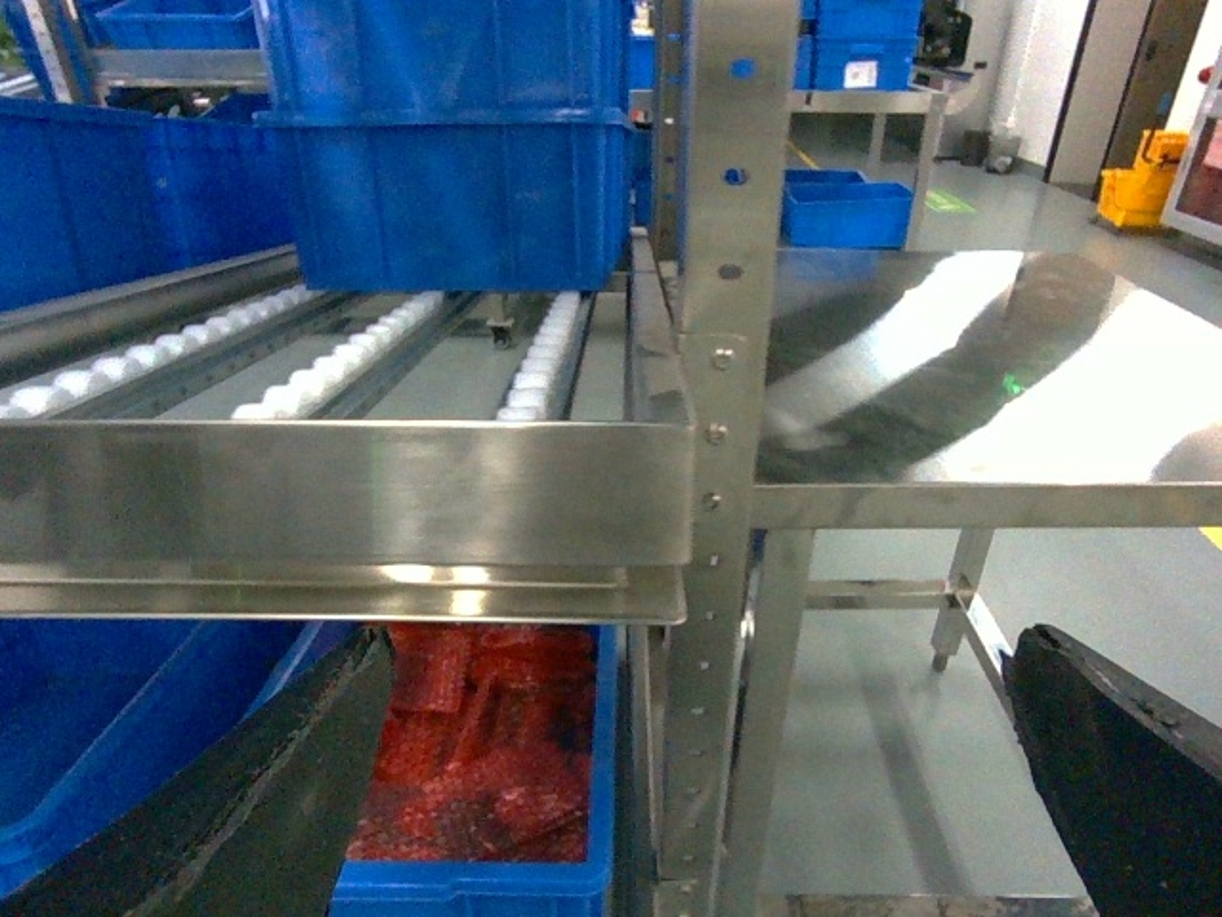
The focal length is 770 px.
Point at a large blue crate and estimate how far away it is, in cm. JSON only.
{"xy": [401, 205], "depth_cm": 74.9}
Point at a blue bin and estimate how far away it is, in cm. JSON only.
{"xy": [176, 677], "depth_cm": 81.2}
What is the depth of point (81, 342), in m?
0.60
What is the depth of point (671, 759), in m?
0.61
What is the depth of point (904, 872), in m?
1.09
